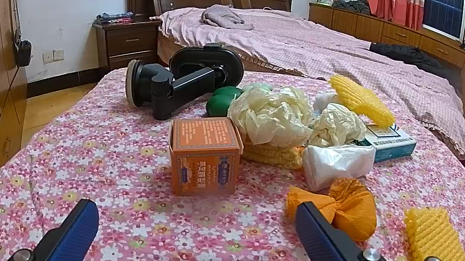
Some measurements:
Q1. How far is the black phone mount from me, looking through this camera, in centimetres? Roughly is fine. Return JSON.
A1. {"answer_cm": 30}

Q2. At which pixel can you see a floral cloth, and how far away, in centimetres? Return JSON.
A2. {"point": [126, 229], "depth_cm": 16}

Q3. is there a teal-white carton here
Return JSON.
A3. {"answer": true}

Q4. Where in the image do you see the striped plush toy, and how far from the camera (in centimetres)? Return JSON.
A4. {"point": null, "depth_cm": null}

